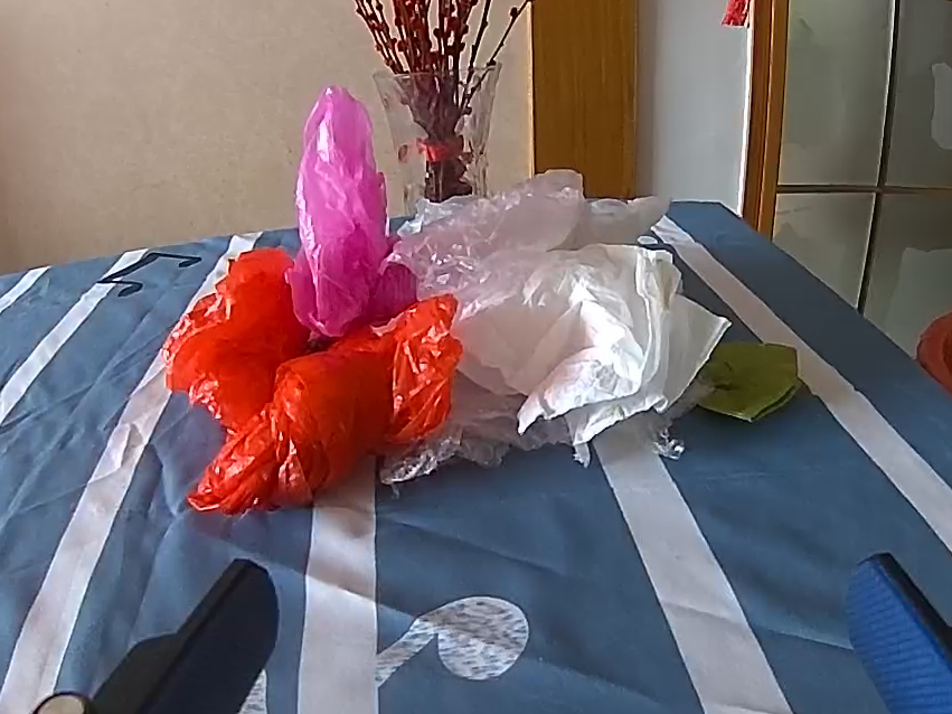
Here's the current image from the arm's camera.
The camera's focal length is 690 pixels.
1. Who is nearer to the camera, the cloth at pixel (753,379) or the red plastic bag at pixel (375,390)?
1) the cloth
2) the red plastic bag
2
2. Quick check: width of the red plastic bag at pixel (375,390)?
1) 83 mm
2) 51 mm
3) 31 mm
2
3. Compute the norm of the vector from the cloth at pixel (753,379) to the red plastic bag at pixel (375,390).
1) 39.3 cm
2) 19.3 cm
2
